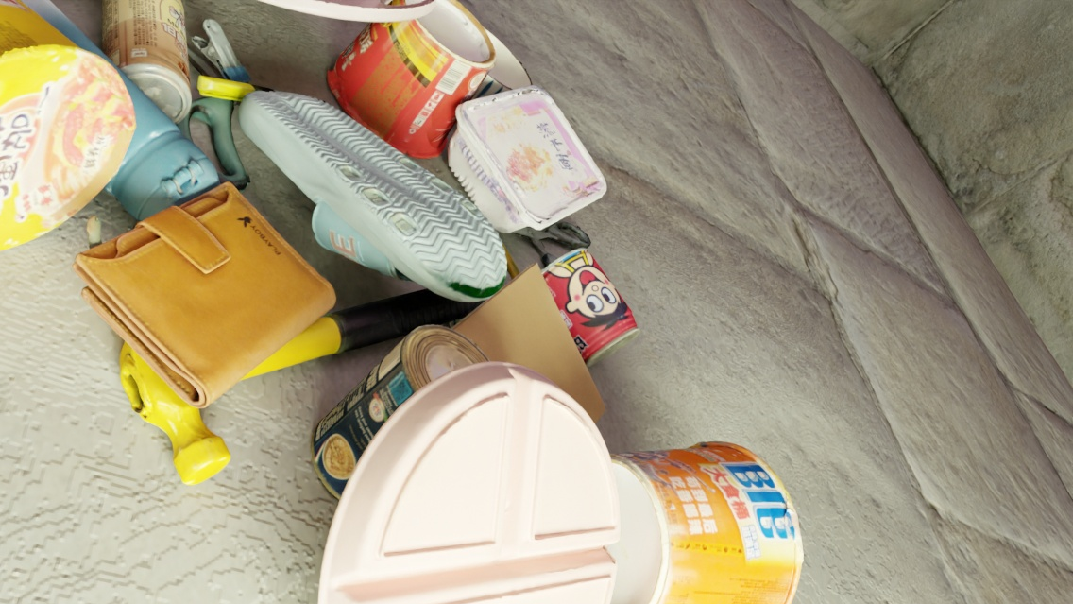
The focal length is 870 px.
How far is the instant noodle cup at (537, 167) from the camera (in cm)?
85.5
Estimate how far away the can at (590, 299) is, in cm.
80.0
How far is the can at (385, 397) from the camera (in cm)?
54.0
